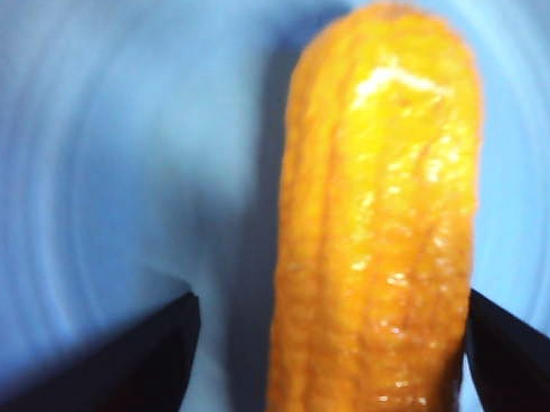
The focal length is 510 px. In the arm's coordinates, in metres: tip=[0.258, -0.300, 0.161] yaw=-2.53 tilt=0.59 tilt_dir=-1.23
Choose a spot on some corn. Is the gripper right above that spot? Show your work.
Corn: pixel (373, 250)
Where the gripper would land: (335, 304)
Error right in the picture ≈ 0.003 m
Error up in the picture ≈ 0.011 m
Picture right, in the arm's axes = (cos(yaw), sin(yaw)) = (cos(-2.53), sin(-2.53)) = (-0.819, -0.574)
Picture up, in the arm's axes = (-sin(yaw), cos(yaw)) = (0.574, -0.819)
Move = error right × picture right + error up × picture up = 0.003 × (-0.819, -0.574) + 0.011 × (0.574, -0.819) = (0.004, -0.011) m
Goal = tip + move = (0.258, -0.300) + (0.004, -0.011) = (0.262, -0.311) m
Length of the move = √(0.004² + (-0.011)²) = 0.012 m
Lined up (within 0.02 m)? 0.012 < 0.02, so yes
